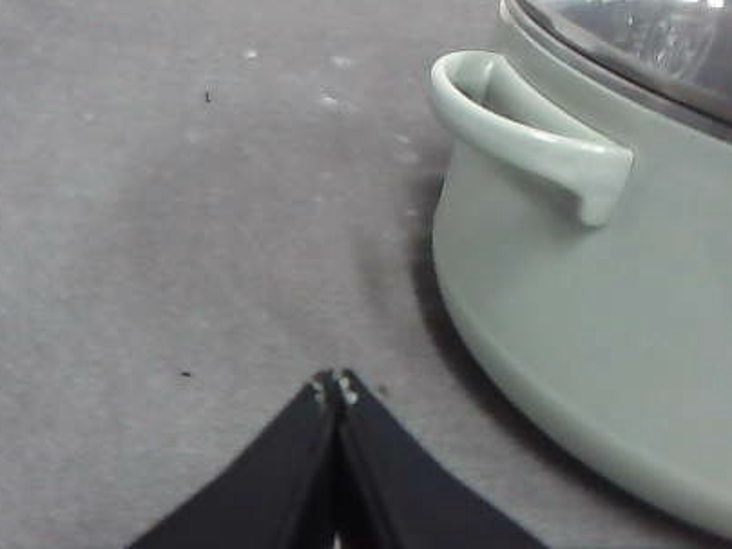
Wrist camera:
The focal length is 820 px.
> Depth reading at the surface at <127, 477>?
26.3 cm
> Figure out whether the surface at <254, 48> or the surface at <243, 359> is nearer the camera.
the surface at <243, 359>
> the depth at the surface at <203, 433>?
28.2 cm
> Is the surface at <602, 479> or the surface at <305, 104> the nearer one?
the surface at <602, 479>
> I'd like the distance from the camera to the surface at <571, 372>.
26.1 cm
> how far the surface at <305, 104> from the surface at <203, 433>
28.9 cm
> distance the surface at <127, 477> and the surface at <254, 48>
39.5 cm
